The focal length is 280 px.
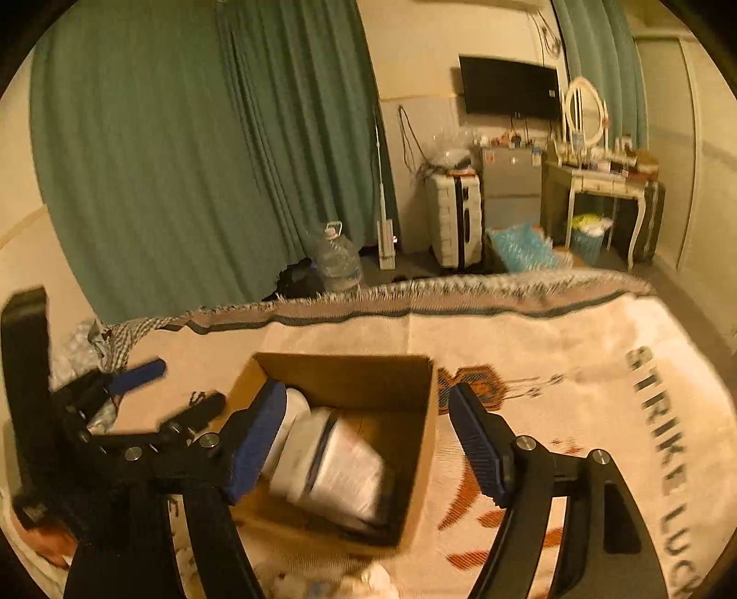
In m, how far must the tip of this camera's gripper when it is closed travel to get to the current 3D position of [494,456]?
0.068

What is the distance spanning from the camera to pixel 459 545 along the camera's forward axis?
0.203 meters

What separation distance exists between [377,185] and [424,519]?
198.7cm

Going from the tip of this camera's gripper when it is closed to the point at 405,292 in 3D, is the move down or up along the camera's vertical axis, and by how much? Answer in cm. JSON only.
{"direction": "up", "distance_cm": 6.6}

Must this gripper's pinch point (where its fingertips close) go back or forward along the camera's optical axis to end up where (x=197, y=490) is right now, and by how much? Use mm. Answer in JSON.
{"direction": "back", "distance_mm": 73}

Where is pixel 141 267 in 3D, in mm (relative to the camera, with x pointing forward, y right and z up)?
(860, -905, 167)

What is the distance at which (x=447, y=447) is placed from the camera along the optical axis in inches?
11.62

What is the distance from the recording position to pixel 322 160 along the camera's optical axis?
182.2 cm

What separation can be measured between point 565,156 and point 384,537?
211.3 centimetres

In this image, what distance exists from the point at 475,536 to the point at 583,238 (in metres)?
1.916

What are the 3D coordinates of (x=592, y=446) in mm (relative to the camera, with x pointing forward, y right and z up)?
(237, 277, -169)

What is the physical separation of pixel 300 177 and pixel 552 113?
1.914 m

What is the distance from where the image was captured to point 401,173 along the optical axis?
5.907 feet

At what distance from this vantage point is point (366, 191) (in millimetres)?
1948

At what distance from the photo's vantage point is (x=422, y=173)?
1781 millimetres

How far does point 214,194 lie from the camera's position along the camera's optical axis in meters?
1.308

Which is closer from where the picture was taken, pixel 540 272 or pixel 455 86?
pixel 540 272

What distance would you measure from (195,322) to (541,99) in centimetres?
224.6

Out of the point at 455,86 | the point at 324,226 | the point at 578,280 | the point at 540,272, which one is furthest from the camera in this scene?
the point at 324,226

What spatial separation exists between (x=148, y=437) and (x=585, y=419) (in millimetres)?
431

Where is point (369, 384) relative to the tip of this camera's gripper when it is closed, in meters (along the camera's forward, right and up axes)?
(0.184, 0.001, -0.049)

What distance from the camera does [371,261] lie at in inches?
83.45

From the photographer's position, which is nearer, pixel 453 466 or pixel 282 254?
pixel 453 466

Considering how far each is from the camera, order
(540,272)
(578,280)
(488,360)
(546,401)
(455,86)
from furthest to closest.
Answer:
(455,86) → (540,272) → (578,280) → (488,360) → (546,401)

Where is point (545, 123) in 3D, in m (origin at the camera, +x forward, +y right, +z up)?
(1.383, 1.248, 1.307)

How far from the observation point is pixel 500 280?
0.516m

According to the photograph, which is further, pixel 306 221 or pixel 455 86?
pixel 306 221
